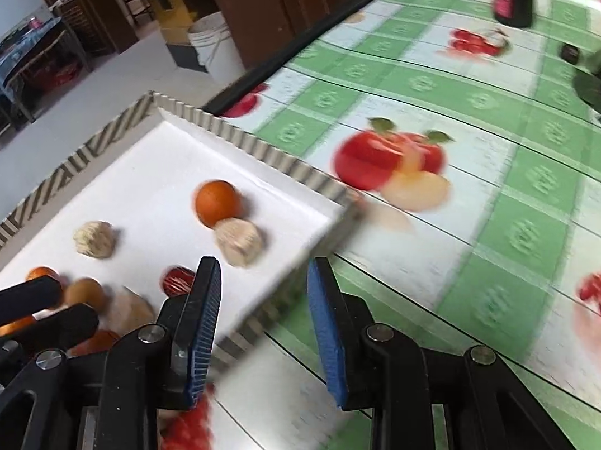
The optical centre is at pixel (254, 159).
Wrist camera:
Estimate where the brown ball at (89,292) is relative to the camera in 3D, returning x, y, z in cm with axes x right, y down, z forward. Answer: (-11.0, 7.2, 19.8)
